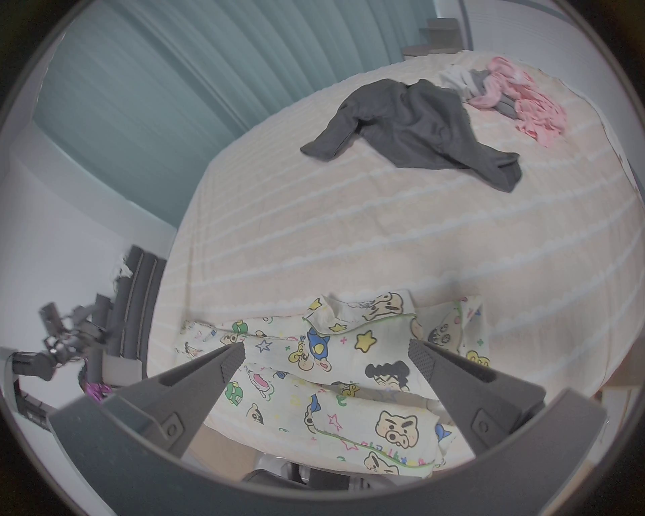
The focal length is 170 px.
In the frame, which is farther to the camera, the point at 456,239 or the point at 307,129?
the point at 307,129

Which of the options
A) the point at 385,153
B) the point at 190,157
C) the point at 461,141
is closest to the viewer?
the point at 461,141

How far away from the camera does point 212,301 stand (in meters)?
0.392

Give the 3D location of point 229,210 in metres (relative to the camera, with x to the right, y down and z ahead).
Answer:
(-0.312, -0.160, 0.536)

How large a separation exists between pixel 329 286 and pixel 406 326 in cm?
13.3

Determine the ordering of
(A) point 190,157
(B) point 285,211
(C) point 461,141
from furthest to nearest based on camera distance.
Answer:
(A) point 190,157 → (B) point 285,211 → (C) point 461,141

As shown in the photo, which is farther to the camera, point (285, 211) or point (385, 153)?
point (285, 211)

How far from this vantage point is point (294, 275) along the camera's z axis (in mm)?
308

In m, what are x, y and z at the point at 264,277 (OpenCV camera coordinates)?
(-0.117, 0.039, 0.339)

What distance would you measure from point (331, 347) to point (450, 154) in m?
0.338

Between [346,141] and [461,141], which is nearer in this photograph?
[461,141]

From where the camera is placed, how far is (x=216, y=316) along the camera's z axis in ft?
1.191

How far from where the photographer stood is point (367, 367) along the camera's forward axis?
0.160 meters

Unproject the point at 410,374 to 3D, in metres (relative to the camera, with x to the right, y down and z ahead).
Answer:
(0.085, 0.110, 0.136)

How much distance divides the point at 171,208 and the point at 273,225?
220.9cm

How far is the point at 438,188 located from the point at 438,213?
52 mm

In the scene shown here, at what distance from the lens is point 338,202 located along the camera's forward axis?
0.331m

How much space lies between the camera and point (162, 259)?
65.68 inches

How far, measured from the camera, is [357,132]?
0.385 meters

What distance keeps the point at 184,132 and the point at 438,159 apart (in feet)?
5.855

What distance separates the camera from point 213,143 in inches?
46.07

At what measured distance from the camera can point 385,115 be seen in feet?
0.929

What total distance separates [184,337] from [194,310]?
0.102m
